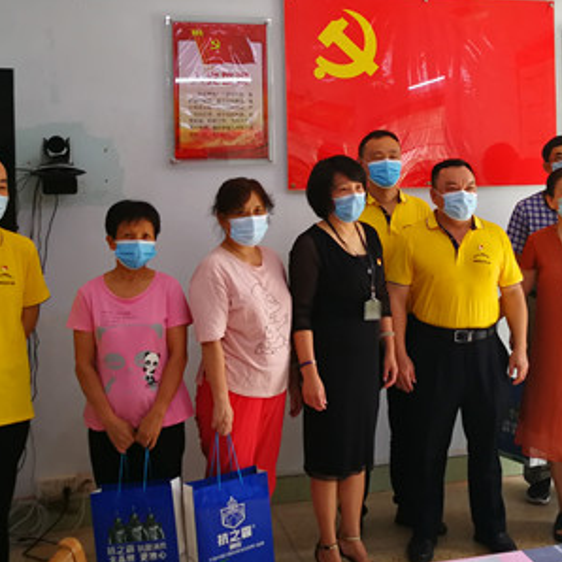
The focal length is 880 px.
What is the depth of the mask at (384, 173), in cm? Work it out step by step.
Opposite edges: (368, 173), (401, 173)
Physical span ≈ 14.7 cm
Apparent span = 401 − 368 = 33 px
Depth = focal length × physical span ÷ apparent span = 880 × 14.7 ÷ 33 = 392.0 cm
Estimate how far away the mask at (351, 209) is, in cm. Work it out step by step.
Opposite edges: (333, 202), (366, 202)
Physical span ≈ 12.4 cm
Apparent span = 366 − 333 = 33 px
Depth = focal length × physical span ÷ apparent span = 880 × 12.4 ÷ 33 = 330.7 cm
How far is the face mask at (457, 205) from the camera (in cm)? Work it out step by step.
Opposite edges: (442, 205), (477, 205)
Physical span ≈ 14.0 cm
Apparent span = 477 − 442 = 35 px
Depth = focal length × physical span ÷ apparent span = 880 × 14.0 ÷ 35 = 352.0 cm
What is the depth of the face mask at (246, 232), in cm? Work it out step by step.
Opposite edges: (228, 230), (267, 230)
Physical span ≈ 13.8 cm
Apparent span = 267 − 228 = 39 px
Depth = focal length × physical span ÷ apparent span = 880 × 13.8 ÷ 39 = 311.4 cm
